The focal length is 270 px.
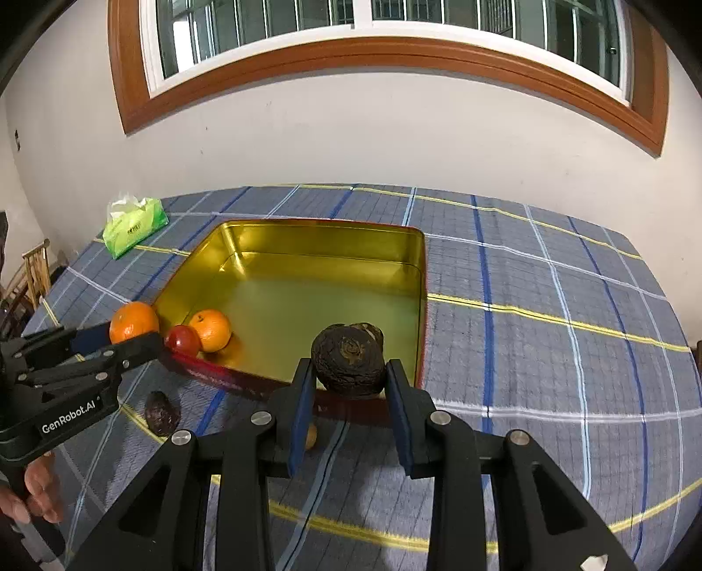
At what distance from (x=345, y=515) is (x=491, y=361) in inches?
6.62

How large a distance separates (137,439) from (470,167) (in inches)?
27.06

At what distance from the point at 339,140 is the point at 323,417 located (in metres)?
0.540

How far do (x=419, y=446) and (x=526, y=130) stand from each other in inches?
23.95

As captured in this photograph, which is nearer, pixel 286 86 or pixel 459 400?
pixel 459 400

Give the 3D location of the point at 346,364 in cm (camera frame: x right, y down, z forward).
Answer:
(-0.1, 2.7, 10.9)

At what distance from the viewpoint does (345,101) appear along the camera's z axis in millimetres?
447

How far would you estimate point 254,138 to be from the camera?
0.539 metres

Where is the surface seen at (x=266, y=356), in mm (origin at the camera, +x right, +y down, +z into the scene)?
(-71, 50, 223)

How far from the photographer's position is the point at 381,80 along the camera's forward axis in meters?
0.401

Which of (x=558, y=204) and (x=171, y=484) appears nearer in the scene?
(x=171, y=484)

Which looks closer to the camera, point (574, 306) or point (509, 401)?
point (509, 401)

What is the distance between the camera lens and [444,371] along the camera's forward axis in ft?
0.669

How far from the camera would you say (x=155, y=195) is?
710 mm

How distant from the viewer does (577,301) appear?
24.1cm

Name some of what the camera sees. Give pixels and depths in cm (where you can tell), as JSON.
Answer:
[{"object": "dark wrinkled fruit", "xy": [349, 365], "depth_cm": 10.9}, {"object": "loose dark fruit", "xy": [162, 413], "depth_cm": 15.9}, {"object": "tin", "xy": [421, 281]}]

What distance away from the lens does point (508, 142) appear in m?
0.419

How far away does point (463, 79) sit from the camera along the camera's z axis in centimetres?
35.6
